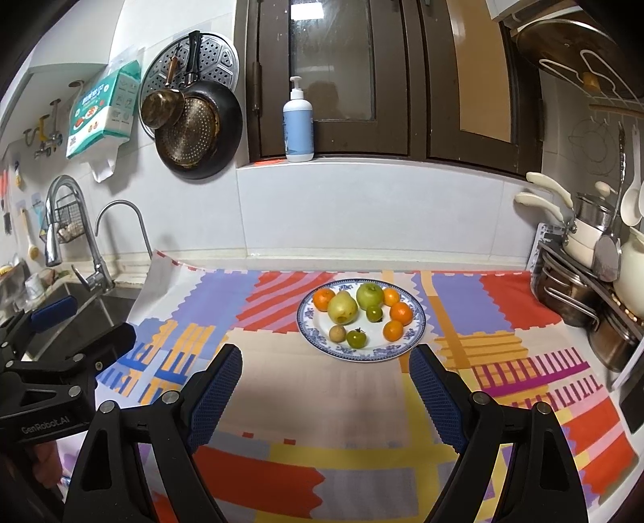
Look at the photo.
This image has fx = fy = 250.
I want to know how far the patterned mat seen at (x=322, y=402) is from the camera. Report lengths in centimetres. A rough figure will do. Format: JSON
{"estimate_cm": 28}

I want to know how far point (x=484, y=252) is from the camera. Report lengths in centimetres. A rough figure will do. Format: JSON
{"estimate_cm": 51}

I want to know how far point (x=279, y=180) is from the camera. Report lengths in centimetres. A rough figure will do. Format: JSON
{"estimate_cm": 47}

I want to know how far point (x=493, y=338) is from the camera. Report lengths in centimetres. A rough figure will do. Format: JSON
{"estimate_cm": 35}

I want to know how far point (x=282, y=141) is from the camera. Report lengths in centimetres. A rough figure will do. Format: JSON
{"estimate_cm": 49}

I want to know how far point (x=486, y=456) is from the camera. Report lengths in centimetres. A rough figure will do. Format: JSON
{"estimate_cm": 4}

